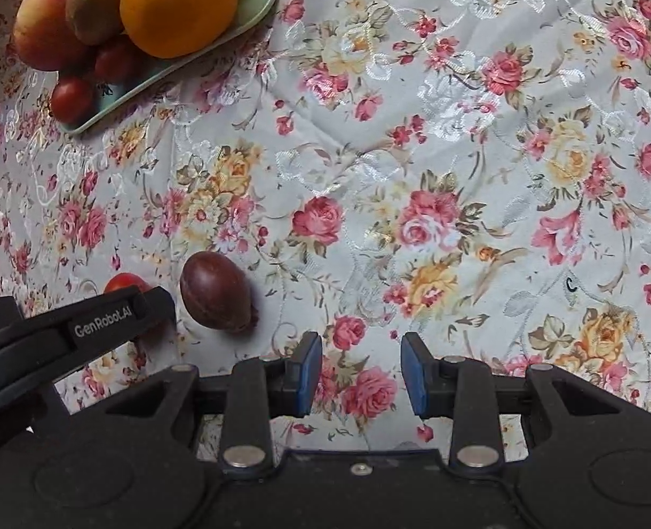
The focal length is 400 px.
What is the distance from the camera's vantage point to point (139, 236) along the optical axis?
219 millimetres

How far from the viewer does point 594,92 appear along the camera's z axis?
0.478 ft

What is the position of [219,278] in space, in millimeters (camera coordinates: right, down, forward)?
(-49, 7, 178)

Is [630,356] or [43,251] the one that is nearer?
[630,356]

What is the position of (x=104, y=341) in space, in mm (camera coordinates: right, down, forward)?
(-75, 26, 118)

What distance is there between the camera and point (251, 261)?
0.649 ft

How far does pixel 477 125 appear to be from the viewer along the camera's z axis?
16.2cm

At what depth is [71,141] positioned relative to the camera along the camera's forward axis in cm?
23.9

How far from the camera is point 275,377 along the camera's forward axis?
3.87 inches

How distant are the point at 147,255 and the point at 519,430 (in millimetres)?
218

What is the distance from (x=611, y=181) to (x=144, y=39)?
0.24 metres

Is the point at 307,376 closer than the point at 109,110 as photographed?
Yes

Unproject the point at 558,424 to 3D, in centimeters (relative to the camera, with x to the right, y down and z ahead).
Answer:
(4.1, 3.0, 5.9)

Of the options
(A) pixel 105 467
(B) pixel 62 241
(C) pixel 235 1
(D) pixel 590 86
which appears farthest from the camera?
(B) pixel 62 241

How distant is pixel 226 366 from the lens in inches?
8.03

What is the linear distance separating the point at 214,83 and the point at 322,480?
0.21 meters

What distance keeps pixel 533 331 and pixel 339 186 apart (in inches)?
4.40

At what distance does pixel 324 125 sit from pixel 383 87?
0.112 ft

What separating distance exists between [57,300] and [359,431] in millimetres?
228

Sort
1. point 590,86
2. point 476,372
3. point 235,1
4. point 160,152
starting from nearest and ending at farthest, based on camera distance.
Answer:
point 476,372
point 590,86
point 235,1
point 160,152

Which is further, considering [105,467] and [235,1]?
[235,1]

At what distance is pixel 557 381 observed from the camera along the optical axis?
0.08m

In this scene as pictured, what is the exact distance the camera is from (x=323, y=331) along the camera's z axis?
18.8 cm
